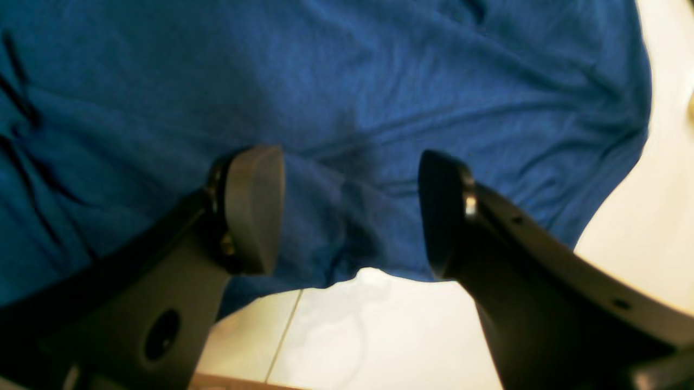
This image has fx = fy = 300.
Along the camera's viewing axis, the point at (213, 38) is 159mm out.
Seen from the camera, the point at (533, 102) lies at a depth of 217mm.
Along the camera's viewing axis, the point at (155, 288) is 61mm out.
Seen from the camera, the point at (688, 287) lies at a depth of 314mm.
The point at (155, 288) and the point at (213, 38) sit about 146mm from each other.
